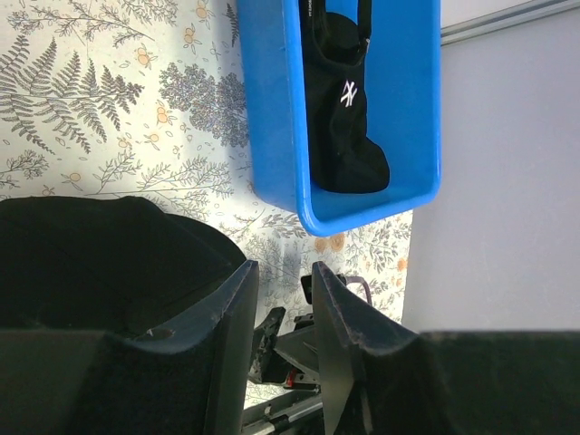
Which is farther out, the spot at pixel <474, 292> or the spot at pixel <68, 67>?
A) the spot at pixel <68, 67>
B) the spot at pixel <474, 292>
B

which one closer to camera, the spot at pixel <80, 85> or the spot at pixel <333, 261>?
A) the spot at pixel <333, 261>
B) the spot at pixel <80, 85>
B

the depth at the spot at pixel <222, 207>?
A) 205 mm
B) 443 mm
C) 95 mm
B

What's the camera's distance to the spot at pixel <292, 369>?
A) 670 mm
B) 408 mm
B

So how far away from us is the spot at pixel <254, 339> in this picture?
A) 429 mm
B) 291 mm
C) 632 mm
A

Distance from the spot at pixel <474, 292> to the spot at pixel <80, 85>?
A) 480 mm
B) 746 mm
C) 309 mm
B

